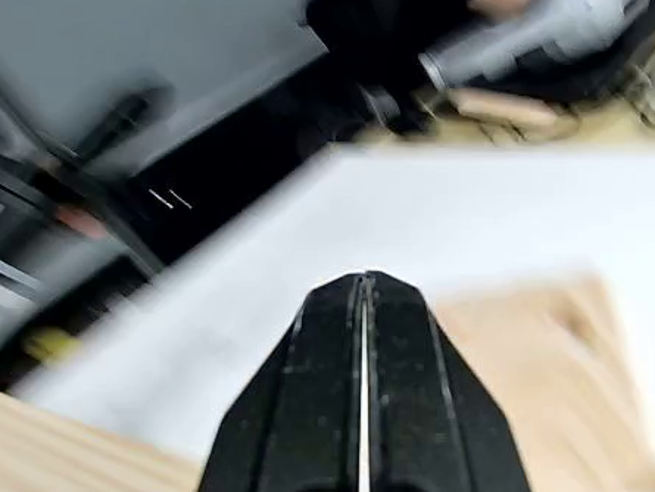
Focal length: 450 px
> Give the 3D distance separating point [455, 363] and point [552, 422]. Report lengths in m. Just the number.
0.199
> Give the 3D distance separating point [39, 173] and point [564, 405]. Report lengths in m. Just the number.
0.316
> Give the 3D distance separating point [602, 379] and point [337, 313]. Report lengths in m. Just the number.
0.217
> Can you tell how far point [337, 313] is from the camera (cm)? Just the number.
7.5
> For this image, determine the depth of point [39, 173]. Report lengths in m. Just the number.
0.268
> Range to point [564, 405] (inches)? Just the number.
8.9
